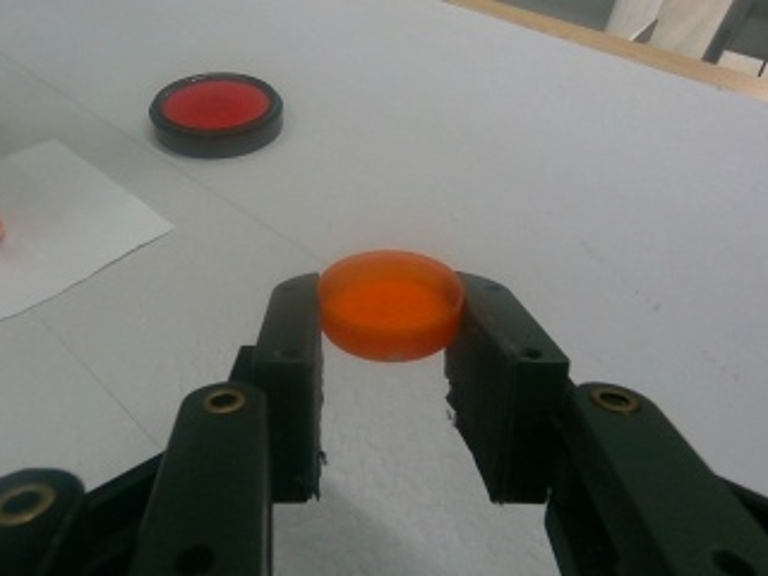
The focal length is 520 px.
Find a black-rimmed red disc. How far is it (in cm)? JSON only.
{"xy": [214, 111], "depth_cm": 26.9}
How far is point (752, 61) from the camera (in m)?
1.36
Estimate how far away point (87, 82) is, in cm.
31.0
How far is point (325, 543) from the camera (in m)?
0.14
